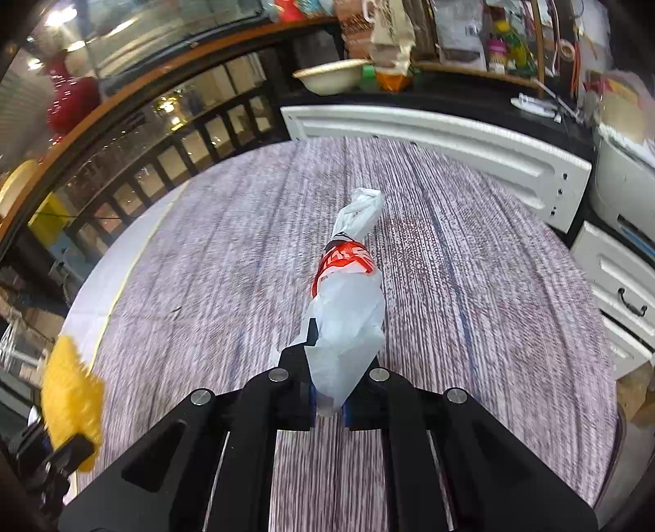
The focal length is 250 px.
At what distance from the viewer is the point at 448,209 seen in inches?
8.68

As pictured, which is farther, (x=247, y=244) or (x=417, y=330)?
(x=247, y=244)

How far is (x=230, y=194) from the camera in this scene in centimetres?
34.8

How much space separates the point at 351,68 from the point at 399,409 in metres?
0.641

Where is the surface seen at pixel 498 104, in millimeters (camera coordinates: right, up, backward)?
(302, 285, -303)

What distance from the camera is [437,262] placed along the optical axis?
186mm

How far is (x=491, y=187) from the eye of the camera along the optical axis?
0.737 feet

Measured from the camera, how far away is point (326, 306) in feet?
0.302

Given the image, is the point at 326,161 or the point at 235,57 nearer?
the point at 326,161

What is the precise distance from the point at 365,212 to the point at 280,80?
1.246 m

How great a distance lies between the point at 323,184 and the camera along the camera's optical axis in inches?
11.69

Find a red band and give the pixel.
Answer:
(348, 257)

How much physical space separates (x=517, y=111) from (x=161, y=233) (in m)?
0.640

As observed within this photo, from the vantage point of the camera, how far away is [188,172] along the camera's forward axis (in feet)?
3.551

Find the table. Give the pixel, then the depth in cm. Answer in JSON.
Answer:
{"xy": [471, 287], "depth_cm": 16.5}

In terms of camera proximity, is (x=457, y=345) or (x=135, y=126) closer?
(x=457, y=345)

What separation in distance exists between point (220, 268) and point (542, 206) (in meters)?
0.516

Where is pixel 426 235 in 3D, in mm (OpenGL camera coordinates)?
(85, 25, -207)

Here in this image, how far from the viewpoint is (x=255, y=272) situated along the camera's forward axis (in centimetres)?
23.0
